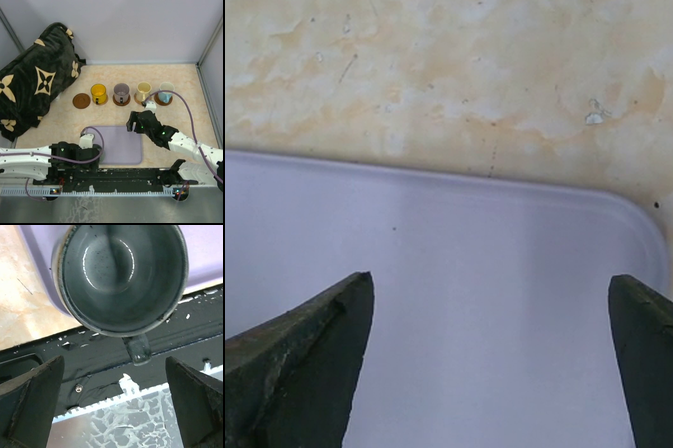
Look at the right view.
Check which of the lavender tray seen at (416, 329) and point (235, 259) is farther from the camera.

point (235, 259)

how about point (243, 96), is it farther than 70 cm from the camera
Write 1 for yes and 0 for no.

0

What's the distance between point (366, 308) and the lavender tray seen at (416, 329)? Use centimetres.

about 12.1 cm

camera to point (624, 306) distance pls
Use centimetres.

about 13.0 cm

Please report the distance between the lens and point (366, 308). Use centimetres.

about 15.2 cm

